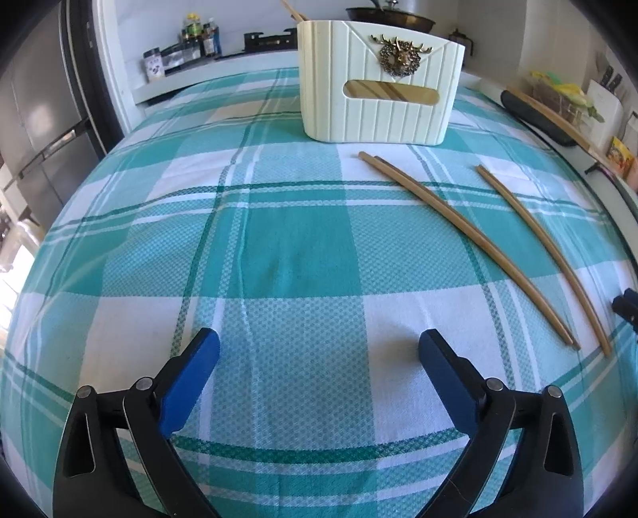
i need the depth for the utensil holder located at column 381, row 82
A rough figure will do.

about 17 centimeters

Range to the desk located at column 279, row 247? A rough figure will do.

about 15 centimeters

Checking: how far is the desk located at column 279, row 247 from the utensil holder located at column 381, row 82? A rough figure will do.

about 17 centimeters

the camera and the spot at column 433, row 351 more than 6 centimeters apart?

yes

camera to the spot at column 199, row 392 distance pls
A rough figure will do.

about 8 centimeters

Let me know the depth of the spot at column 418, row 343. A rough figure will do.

about 11 centimeters

